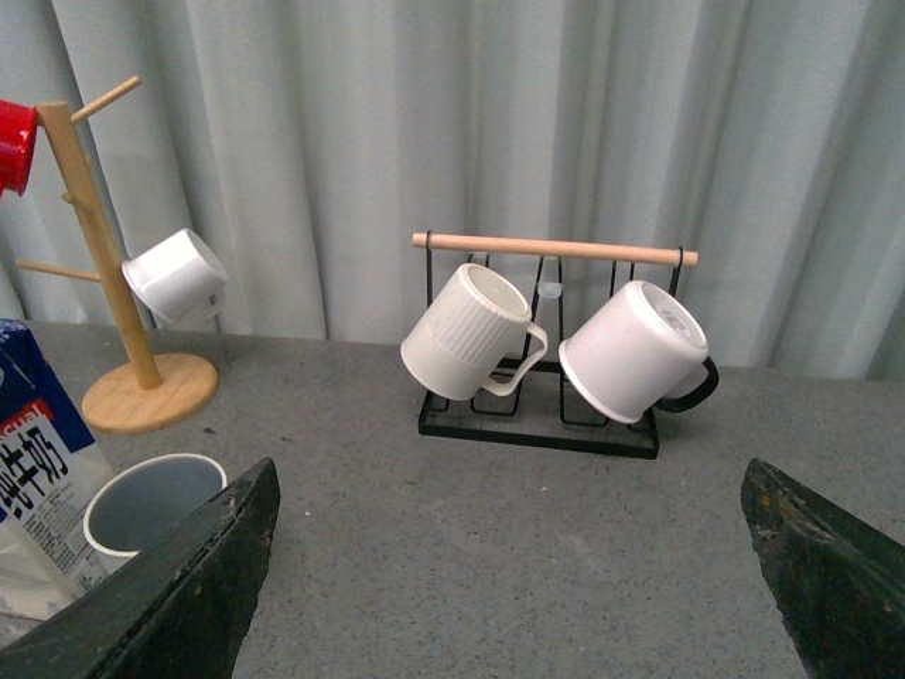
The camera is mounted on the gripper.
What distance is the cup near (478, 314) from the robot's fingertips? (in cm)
About 35.6 cm.
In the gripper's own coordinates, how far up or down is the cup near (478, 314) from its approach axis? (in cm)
Down by 13.5 cm.
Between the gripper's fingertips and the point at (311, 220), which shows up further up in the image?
The point at (311, 220).
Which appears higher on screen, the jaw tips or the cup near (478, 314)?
The cup near (478, 314).
